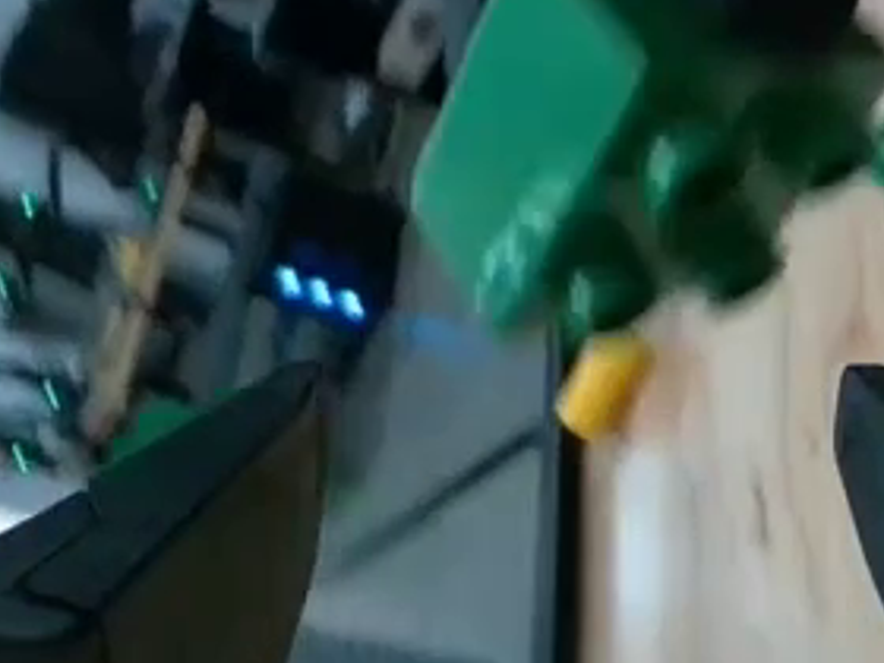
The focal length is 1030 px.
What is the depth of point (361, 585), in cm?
322.4
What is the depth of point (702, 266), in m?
0.10
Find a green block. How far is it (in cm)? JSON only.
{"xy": [629, 146], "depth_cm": 8.7}
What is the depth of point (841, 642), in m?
0.40
